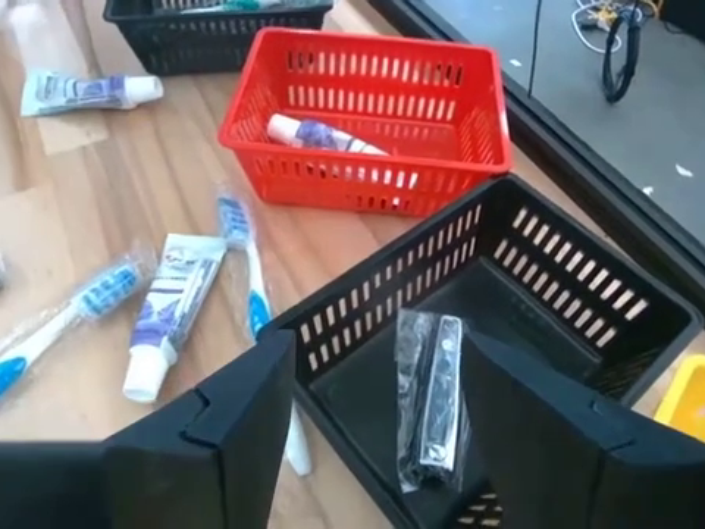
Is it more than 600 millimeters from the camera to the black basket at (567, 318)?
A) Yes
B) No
B)

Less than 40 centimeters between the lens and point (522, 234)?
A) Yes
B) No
A)

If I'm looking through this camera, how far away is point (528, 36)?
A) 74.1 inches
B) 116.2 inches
A)

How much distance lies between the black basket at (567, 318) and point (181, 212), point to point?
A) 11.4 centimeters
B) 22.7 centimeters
B)

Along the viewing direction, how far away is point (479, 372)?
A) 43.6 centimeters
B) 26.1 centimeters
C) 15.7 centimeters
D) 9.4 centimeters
D)

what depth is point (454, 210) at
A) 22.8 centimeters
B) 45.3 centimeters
A)

